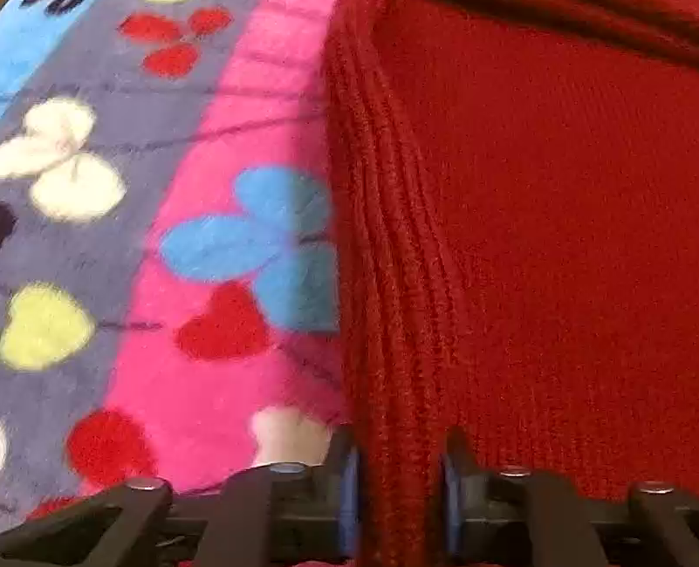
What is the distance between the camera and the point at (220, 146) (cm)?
27.5 centimeters
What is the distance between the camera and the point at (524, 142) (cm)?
29.2 centimeters
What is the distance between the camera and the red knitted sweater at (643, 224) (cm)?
27.4 centimeters
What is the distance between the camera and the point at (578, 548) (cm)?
7.5 centimeters
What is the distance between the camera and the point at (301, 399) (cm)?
22.1 centimeters
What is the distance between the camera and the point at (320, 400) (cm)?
22.1 centimeters
